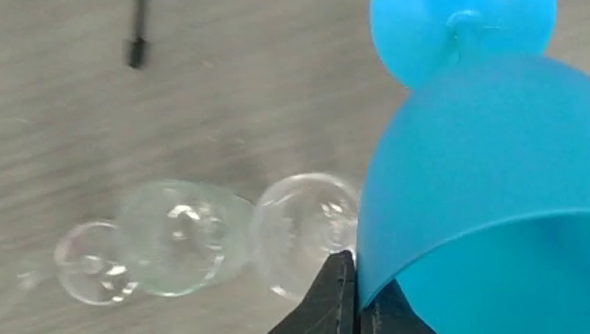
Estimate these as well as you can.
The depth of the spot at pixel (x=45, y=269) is 495 millimetres.
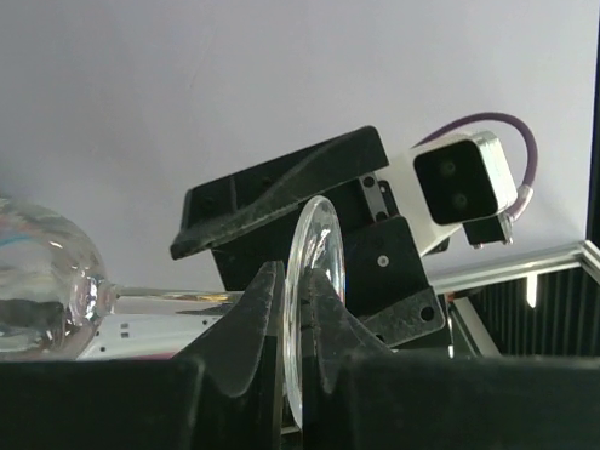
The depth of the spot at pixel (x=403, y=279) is 270 millimetres.
